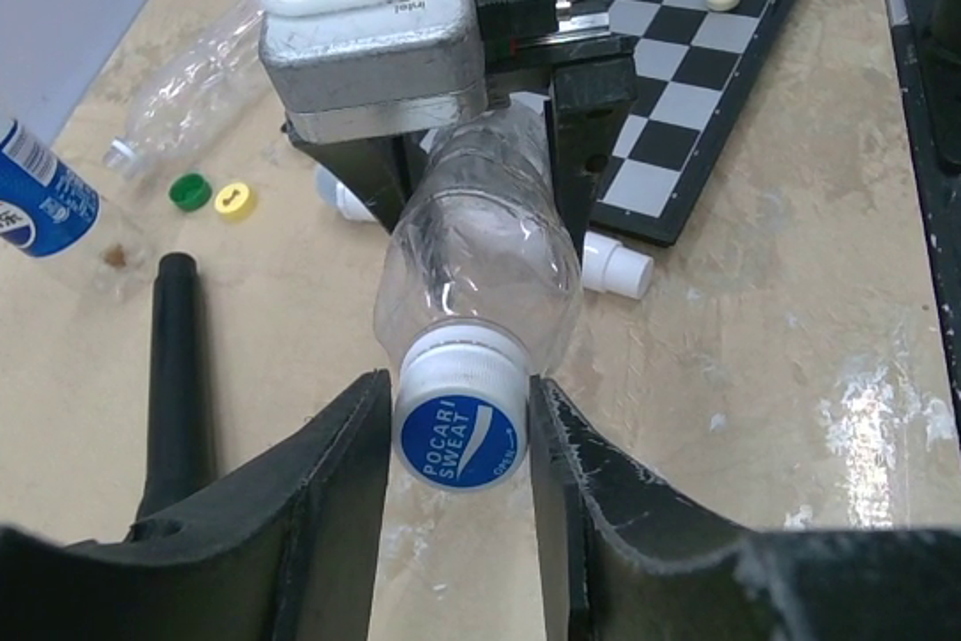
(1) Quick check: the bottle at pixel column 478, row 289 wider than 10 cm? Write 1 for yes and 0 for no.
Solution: 0
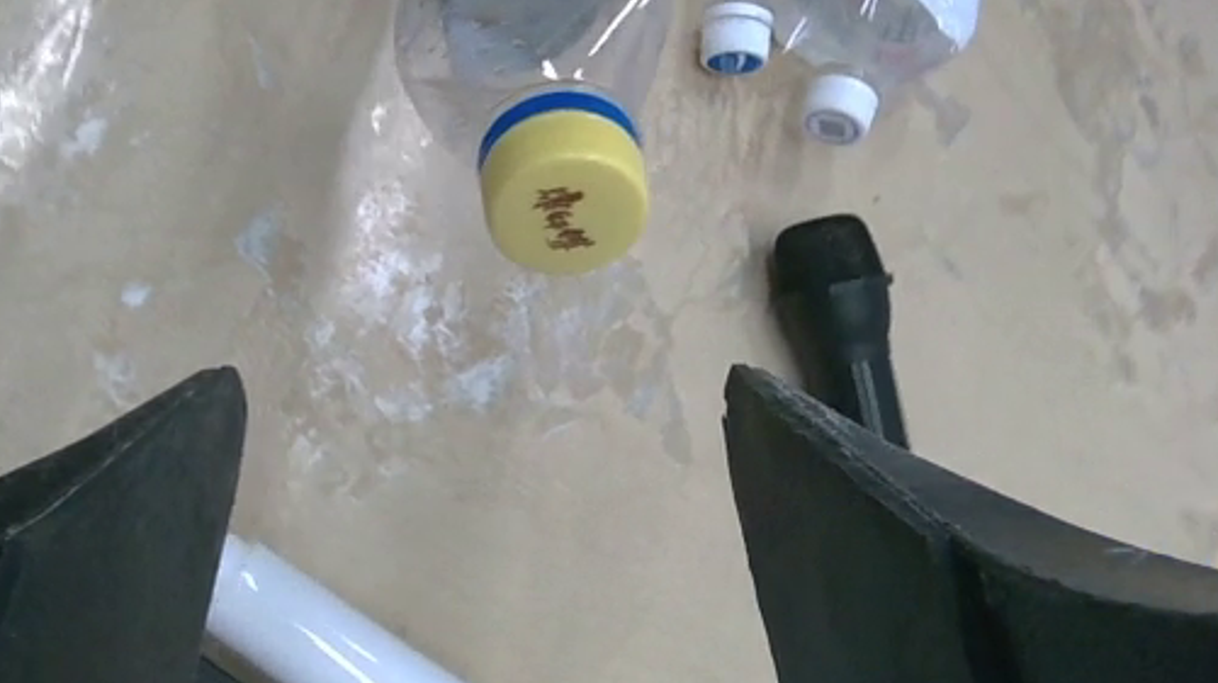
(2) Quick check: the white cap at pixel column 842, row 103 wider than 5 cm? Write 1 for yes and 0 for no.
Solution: 0
